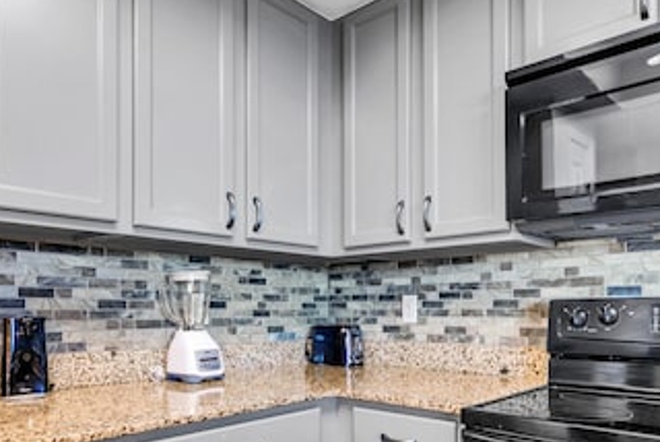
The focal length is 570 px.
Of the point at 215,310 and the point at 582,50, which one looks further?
the point at 215,310

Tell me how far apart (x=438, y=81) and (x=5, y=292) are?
1553mm

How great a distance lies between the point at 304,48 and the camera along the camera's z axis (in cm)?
229

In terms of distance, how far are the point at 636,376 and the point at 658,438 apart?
0.58 metres

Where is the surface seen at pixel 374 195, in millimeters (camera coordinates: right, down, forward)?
(168, -87, 2203)

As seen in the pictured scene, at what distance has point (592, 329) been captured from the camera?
1.74m

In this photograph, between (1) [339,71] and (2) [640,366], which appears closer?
(2) [640,366]

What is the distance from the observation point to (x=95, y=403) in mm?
1453

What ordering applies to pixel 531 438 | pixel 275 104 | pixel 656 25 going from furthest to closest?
pixel 275 104 > pixel 656 25 > pixel 531 438

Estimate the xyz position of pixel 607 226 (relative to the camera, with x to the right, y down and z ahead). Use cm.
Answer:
(82, 2, 171)

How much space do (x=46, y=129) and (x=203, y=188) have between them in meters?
0.50

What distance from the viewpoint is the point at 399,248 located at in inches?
82.8

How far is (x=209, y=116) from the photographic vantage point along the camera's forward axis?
1915mm

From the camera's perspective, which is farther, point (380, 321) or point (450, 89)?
point (380, 321)

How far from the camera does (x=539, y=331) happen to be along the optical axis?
197cm

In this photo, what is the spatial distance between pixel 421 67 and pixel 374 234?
62 cm

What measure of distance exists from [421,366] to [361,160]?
0.87 metres

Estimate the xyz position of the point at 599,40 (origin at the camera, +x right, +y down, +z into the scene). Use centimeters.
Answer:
(75, -49, 167)

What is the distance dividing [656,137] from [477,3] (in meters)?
0.77

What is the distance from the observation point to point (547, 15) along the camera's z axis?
1.80m

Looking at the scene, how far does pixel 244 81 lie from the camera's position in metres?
2.05

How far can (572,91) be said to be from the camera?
1.66 metres

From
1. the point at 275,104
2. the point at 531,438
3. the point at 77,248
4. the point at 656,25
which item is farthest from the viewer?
the point at 275,104
